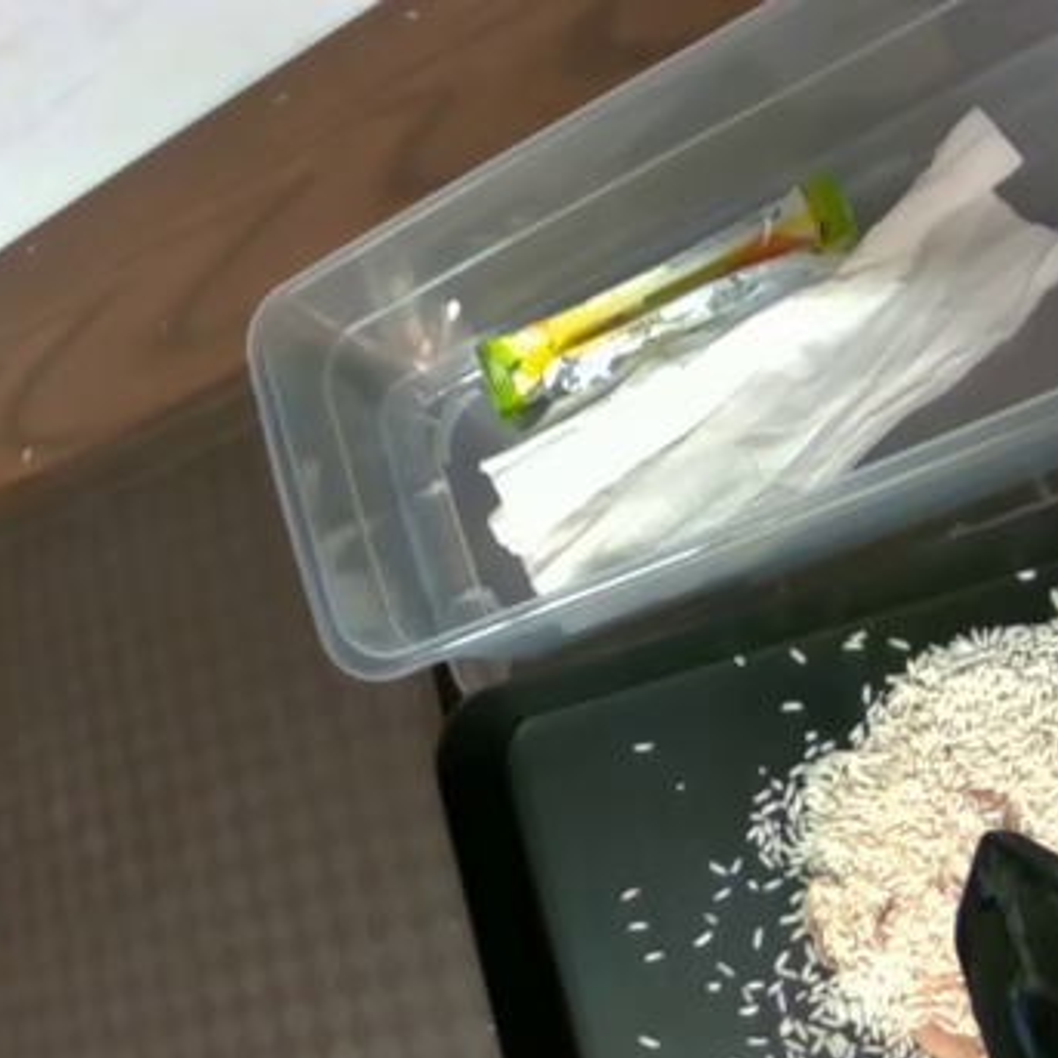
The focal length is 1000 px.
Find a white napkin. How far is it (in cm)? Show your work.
Pixel: (748, 421)
Edge pixels: (528, 564), (1017, 214)
Apparent size = √((1017 − 528)² + (564 − 214)²) = 601 px
Physical size ≈ 19.3 cm
Distance from the camera = focal length × physical size ÷ apparent size = 1000 × 19.3 ÷ 601 = 32.1 cm
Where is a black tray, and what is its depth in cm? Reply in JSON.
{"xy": [590, 818], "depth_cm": 35.3}
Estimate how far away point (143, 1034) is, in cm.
41.3
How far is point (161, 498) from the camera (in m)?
0.456
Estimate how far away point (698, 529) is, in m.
0.343
